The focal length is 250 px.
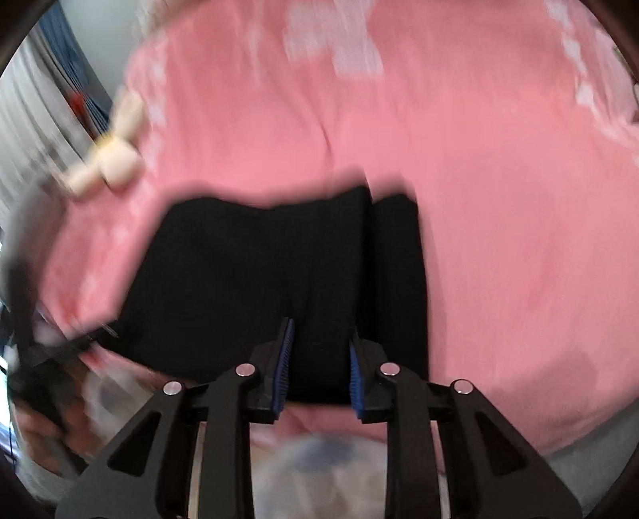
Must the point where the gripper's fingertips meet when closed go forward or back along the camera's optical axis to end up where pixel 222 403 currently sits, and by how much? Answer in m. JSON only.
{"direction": "back", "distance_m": 0.070}

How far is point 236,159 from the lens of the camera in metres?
0.447

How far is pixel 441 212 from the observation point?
0.621ft

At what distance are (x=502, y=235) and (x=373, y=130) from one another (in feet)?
0.869

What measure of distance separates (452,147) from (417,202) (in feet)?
0.335

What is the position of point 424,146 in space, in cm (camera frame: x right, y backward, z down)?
(13.0, -25.3, -13.8)

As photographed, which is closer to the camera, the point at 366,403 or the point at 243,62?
the point at 366,403

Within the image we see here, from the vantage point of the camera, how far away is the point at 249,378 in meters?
0.072

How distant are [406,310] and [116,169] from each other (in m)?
0.871

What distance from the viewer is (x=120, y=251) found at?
0.434 m

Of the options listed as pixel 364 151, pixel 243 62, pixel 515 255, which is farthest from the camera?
pixel 243 62

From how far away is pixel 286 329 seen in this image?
106 millimetres

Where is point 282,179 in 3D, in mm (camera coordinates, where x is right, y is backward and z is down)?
(-53, -355, -123)

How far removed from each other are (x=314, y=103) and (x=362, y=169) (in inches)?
9.36

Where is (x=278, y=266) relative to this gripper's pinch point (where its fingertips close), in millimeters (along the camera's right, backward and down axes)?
(-28, -40, -32)

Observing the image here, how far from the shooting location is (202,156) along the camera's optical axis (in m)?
0.491

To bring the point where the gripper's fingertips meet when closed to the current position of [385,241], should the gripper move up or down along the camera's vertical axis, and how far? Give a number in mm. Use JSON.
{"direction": "up", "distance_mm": 50}

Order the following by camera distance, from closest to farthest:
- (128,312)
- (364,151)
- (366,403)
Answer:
(366,403) < (128,312) < (364,151)

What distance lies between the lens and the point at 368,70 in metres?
0.365

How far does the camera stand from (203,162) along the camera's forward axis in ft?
1.587

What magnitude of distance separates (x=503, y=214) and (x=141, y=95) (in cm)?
97.6

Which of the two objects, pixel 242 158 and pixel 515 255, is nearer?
pixel 515 255

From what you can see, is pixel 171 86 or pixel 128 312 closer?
pixel 128 312

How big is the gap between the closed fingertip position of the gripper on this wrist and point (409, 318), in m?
0.055

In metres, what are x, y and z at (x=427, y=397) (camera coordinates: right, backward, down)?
(0.036, -0.064, 0.044)

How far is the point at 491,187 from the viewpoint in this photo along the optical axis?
17.6 centimetres

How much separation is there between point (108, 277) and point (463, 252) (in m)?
0.619
